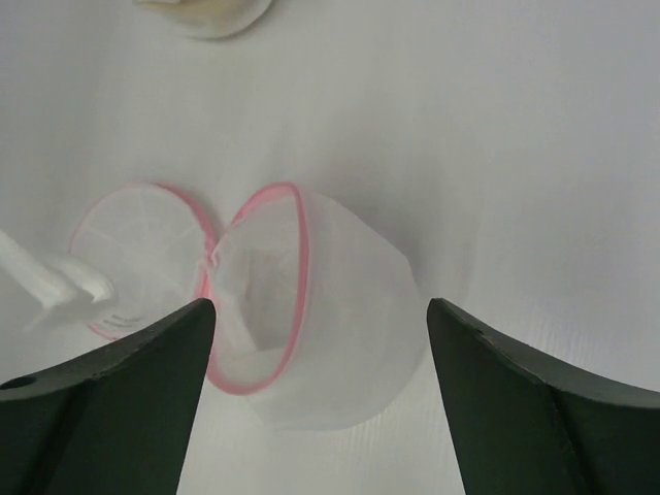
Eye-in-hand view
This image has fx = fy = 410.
[request] Straight-line distance, point (305, 114) to point (211, 444) in millimeters? Leave out the unit.
[reply] 314
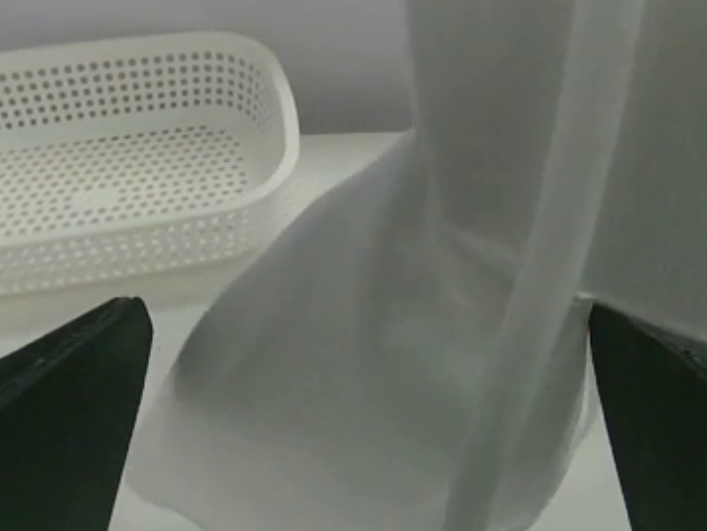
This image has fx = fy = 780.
[request] Straight-line distance, point (78, 306) to point (329, 157) in millimeters? Leave out the unit.
[reply] 262
